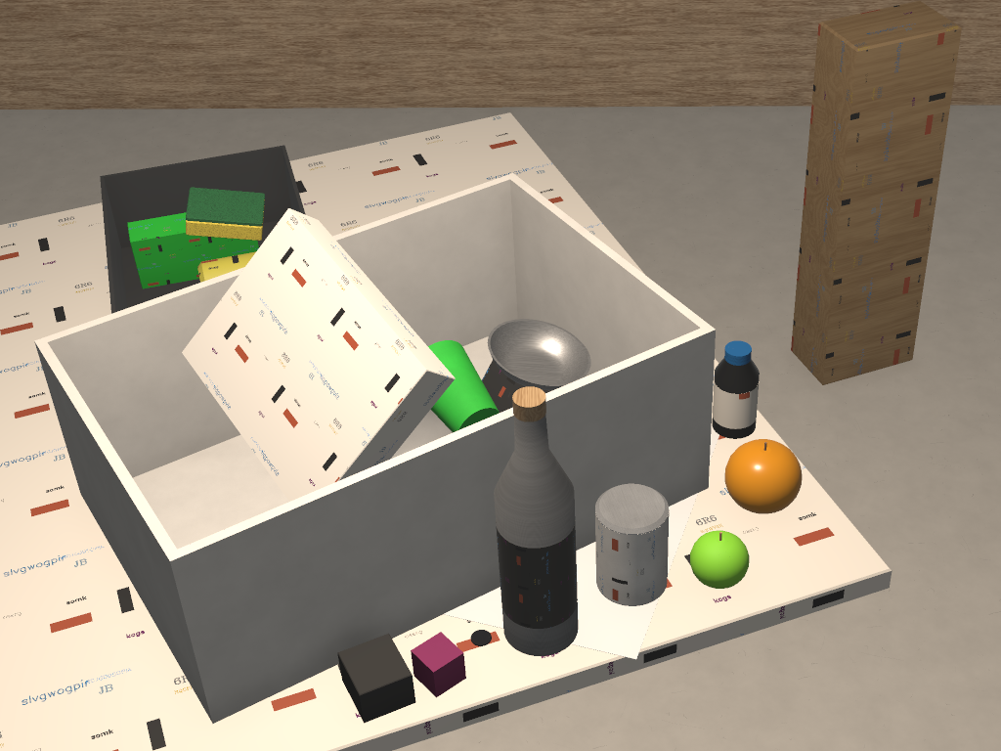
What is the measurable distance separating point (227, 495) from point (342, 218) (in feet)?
1.988

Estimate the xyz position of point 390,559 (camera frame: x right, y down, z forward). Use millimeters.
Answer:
(-108, 180, 1439)

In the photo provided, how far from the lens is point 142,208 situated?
209.1 cm

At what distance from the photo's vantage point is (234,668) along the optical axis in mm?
1401

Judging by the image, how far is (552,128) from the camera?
151.95 inches

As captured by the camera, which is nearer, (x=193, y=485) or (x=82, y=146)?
(x=193, y=485)

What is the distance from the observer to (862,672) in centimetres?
236.1

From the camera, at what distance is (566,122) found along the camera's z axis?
152.81 inches

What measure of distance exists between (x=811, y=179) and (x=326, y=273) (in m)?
1.497

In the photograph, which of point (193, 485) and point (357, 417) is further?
point (193, 485)

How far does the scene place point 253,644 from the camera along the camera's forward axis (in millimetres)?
1399

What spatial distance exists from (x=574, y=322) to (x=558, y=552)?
44.9 centimetres

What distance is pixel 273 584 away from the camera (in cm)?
137.2

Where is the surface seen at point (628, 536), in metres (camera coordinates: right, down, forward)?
(0.126, 0.159, 1.453)

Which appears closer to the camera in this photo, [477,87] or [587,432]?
[587,432]

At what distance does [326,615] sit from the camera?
1.431 m

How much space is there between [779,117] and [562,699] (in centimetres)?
201.0
